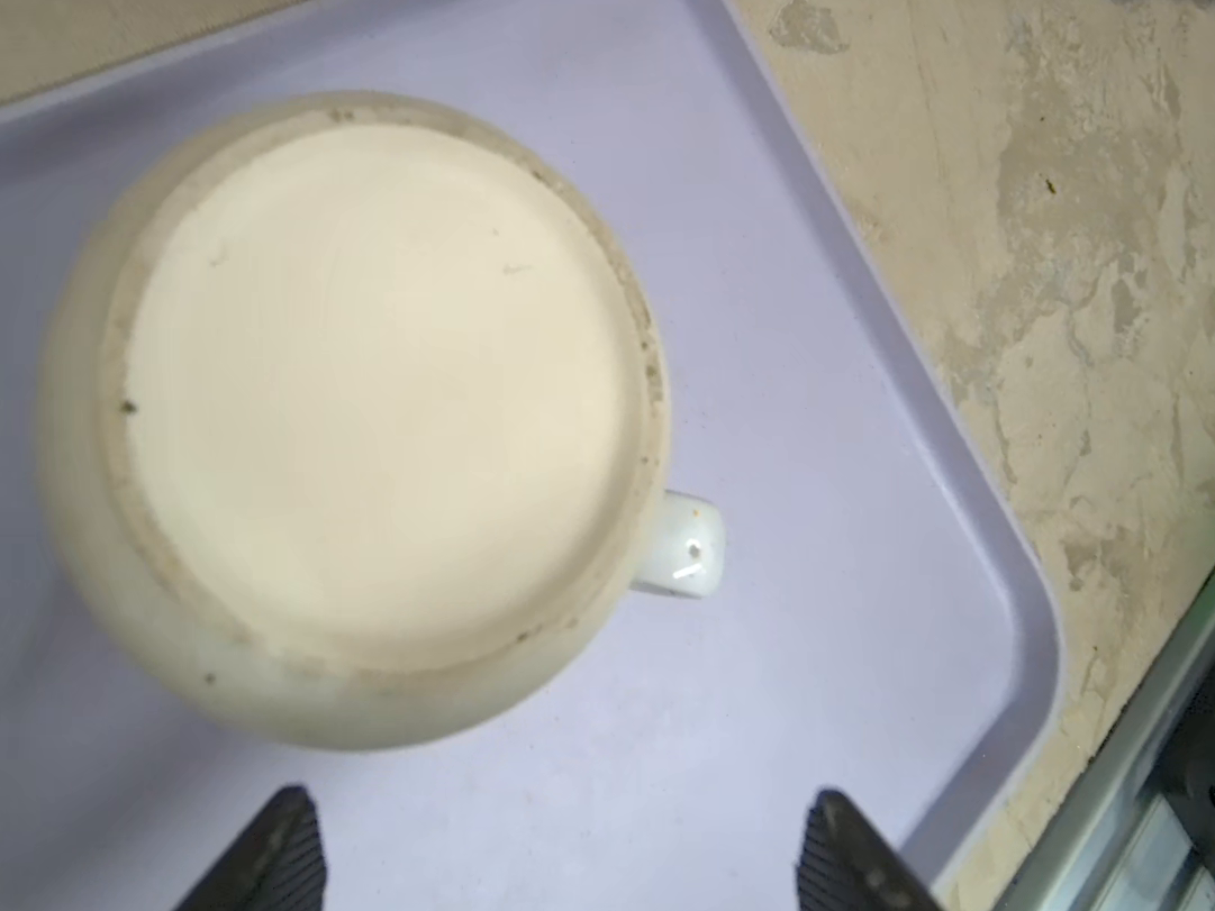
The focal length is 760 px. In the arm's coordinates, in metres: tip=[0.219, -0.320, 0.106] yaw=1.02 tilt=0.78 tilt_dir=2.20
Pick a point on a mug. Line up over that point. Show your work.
Mug: pixel (353, 401)
Spot straight below the gripper: (423, 734)
Offset right in the image ≈ -0.029 m
Offset up in the image ≈ 0.049 m
Image right, in the arm's axes = (cos(yaw), sin(yaw)) = (cos(1.02), sin(1.02)) = (0.523, 0.852)
Image up, in the arm's axes = (-sin(yaw), cos(yaw)) = (-0.852, 0.523)
Move = offset right × image right + offset up × image up = -0.029 × (0.523, 0.852) + 0.049 × (-0.852, 0.523) = (-0.057, 0.001) m
Goal = tip + move = (0.219, -0.320) + (-0.057, 0.001) = (0.162, -0.319) m
Distance to move = √((-0.057)² + 0.001²) = 0.057 m
Lined up to begin with (within 0.02 m)? 0.057 ≥ 0.02, so no
